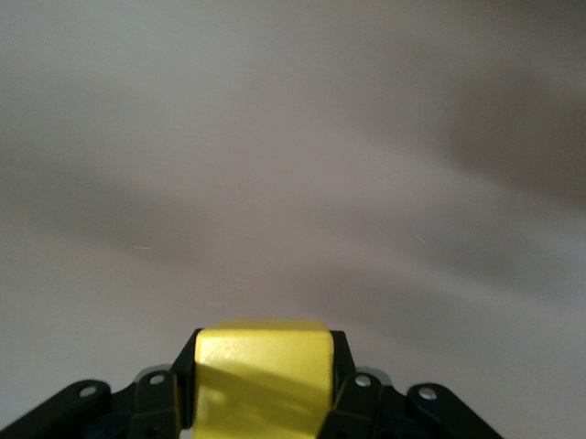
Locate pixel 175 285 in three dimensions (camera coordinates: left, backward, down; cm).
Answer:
(12.7, -37.5, 6.9)

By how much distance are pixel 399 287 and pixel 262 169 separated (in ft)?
0.62

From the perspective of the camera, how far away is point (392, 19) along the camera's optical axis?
0.30 metres

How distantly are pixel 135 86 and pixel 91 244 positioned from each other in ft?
0.55

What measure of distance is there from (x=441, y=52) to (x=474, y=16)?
38 mm

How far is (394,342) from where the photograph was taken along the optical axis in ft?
1.28

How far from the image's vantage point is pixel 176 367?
126 mm

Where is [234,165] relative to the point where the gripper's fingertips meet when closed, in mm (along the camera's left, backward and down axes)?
(47, -176, -113)

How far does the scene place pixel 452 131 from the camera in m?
0.33

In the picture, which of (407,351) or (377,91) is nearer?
(377,91)

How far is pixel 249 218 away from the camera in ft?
1.16

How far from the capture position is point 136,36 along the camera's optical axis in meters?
0.31

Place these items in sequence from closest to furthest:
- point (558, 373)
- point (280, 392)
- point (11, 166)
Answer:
point (280, 392)
point (11, 166)
point (558, 373)

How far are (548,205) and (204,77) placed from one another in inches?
13.90

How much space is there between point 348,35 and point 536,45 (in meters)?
0.17

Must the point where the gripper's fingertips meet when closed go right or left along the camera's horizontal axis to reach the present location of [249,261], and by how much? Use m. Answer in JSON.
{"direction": "left", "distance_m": 0.036}

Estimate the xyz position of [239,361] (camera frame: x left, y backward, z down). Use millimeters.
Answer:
(20, -127, 51)

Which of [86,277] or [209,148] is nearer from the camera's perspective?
[209,148]

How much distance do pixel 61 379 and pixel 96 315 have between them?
0.10 m

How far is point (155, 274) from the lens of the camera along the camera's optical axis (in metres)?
0.37

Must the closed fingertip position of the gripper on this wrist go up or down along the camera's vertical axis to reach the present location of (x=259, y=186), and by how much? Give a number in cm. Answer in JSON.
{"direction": "up", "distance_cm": 9.4}

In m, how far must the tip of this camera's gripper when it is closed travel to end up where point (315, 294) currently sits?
0.21

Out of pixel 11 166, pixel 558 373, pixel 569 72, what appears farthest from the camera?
pixel 558 373

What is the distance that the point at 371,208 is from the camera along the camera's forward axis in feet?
1.15

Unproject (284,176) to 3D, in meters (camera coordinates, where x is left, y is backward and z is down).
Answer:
(0.011, -0.342, -0.043)

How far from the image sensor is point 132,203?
13.81 inches

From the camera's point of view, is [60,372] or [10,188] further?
[60,372]
